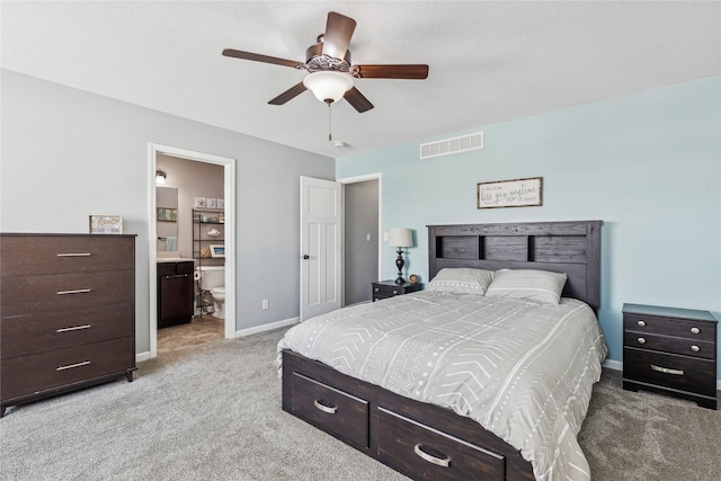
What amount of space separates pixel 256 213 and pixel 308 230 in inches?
31.4

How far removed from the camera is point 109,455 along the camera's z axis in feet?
6.25

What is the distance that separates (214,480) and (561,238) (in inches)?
137

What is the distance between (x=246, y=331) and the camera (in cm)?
420

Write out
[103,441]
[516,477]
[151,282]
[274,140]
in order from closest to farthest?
[516,477] < [103,441] < [151,282] < [274,140]

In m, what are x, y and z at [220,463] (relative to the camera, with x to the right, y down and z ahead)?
(-0.77, 1.22, 1.84)

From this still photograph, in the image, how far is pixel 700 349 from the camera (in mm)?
2426

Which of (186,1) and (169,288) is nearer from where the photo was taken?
(186,1)

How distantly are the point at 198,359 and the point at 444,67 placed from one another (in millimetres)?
3476

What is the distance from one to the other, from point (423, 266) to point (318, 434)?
2696 mm

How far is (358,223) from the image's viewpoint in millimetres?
5980

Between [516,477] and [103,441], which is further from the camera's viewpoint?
[103,441]

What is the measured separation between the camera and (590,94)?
3004mm

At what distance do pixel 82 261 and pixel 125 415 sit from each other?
1202 mm

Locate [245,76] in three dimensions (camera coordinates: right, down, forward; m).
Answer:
(-0.92, -1.31, 2.67)

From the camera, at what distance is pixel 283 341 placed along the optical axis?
2373mm

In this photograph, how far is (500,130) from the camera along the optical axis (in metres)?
3.74

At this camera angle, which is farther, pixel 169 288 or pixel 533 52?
pixel 169 288

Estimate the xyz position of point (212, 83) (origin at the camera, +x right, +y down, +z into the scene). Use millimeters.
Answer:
(-1237, -1308, 2814)

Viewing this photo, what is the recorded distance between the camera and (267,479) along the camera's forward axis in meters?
1.71

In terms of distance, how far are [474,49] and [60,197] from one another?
3514 mm

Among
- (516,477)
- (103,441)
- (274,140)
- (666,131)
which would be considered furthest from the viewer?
(274,140)

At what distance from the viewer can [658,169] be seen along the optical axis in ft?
9.49
